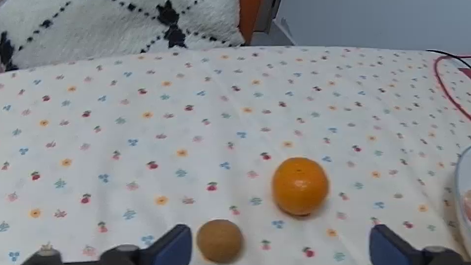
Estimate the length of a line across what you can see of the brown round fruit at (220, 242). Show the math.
Real size: about 2.7 cm
Edge pixels: (220, 219), (220, 264)
Apparent size = 264 - 219 = 45 px
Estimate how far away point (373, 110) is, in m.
0.381
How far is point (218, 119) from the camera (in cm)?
30.3
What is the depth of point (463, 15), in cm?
100.5
